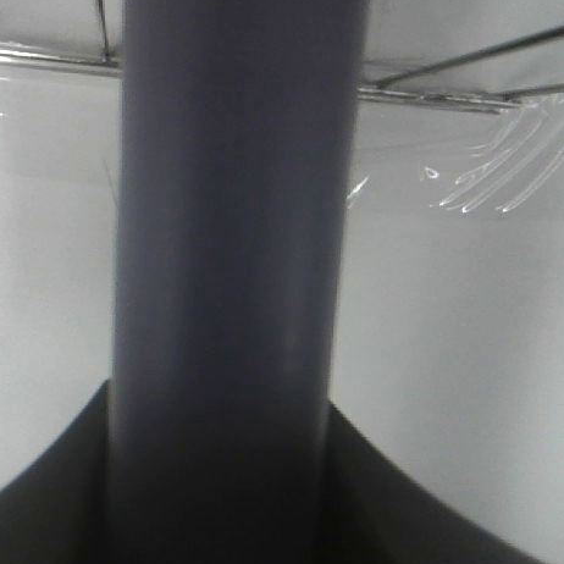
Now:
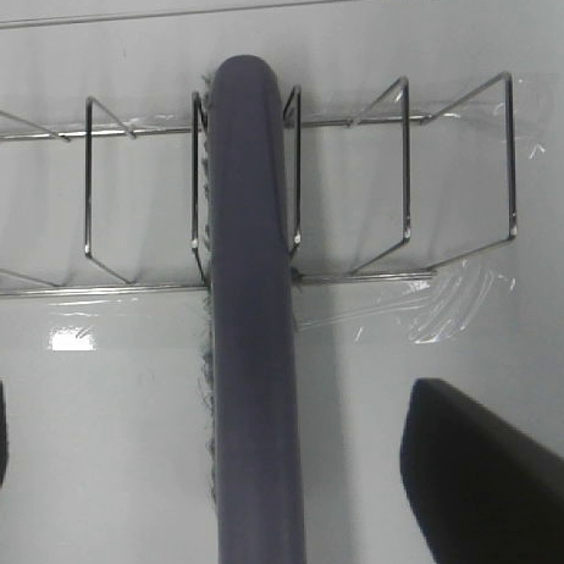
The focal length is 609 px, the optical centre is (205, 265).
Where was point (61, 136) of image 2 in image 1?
out of view
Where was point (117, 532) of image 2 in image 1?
out of view
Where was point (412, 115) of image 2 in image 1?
out of view
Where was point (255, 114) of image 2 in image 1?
out of view
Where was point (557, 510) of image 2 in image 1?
on the gripper
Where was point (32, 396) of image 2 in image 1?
out of view
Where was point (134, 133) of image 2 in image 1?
out of view
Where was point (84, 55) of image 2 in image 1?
out of view
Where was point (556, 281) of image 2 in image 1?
out of view
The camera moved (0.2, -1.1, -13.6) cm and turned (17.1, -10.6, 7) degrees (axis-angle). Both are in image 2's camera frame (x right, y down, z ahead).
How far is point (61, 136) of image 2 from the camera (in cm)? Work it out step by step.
Match in image 1: out of view, so can't triangulate
Depth by eye ≈ 31.4 cm
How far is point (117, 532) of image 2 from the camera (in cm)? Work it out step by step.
Match in image 1: out of view, so can't triangulate
Depth by eye ≈ 30.5 cm
